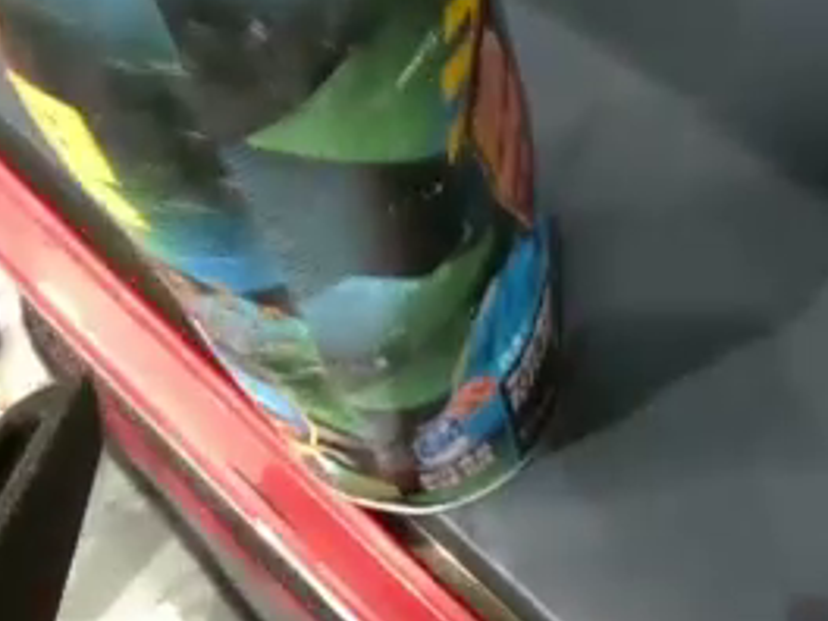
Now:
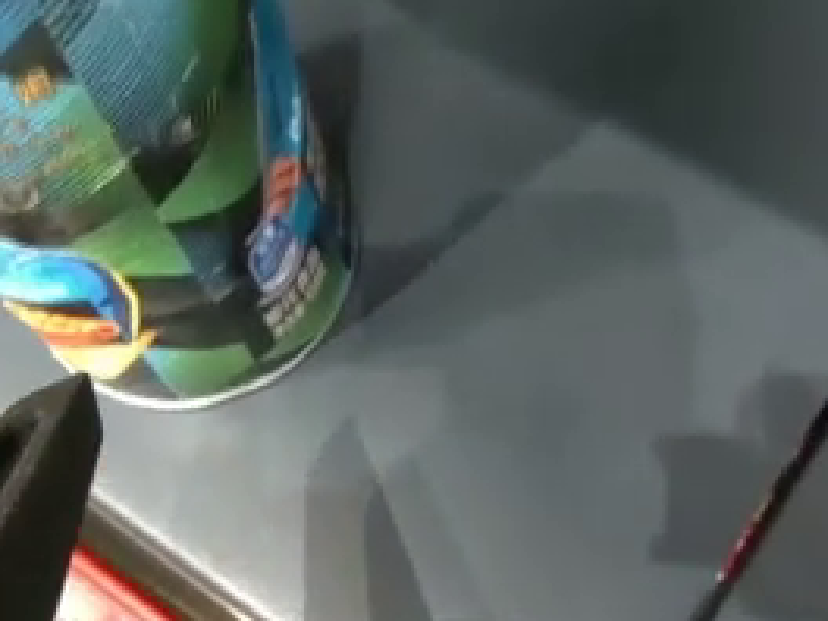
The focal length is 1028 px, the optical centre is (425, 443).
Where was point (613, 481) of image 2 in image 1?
[812, 503]
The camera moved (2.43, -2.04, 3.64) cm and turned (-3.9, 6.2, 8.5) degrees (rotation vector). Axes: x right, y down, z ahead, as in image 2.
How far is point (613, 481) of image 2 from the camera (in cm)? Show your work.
Same point in image 1: (812, 503)
Lens distortion: small
With the camera's turn undone = (812, 503) rotated by (3.9, -6.2, -8.5) degrees = (689, 384)
Shift in y = 384 - 481 = -97 px
Pixels from centre = 384 - 443 = -59 px
Depth = (focal length · move down - pixels from centre · move ahead) / shift = (1028 · (-2.04) - (-59) · 3.64) / (-97) = (-2097.12 - (-214.76)) / (-97) = -1882.36 / (-97) = 19.4 cm
